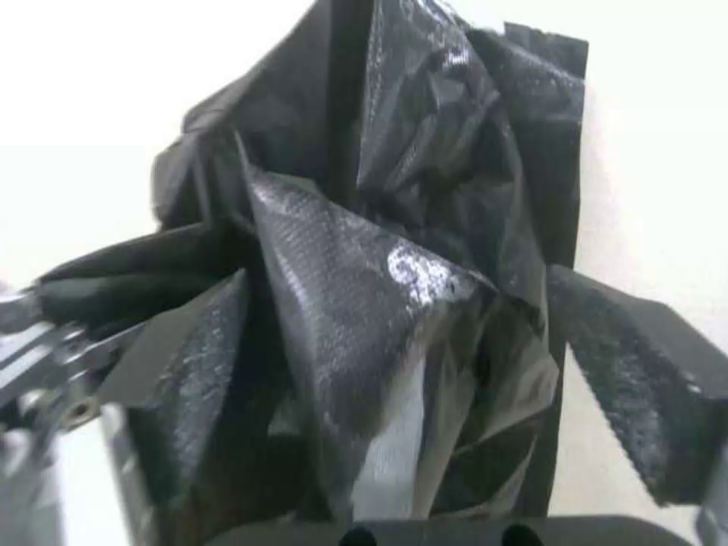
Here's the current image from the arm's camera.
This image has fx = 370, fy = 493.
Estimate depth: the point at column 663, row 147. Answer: Estimated at 0.209 metres.
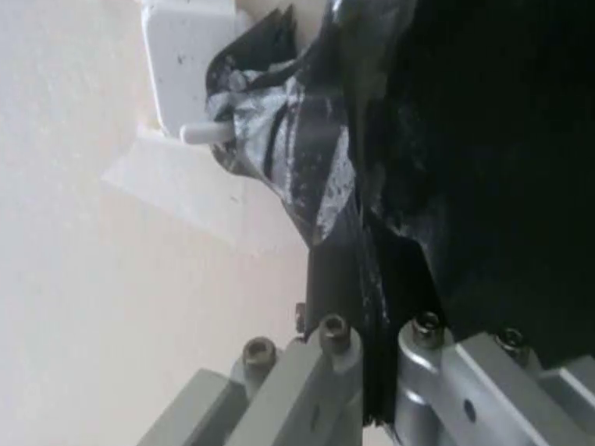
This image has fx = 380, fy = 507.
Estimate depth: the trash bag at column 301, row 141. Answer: Estimated at 0.123 metres.
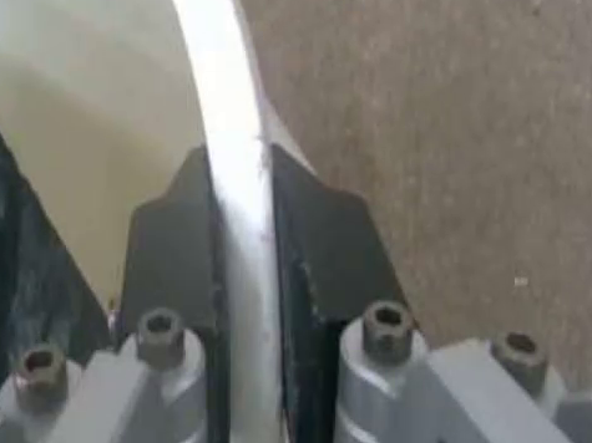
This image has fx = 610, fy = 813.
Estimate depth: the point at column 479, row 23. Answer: Estimated at 0.369 metres.
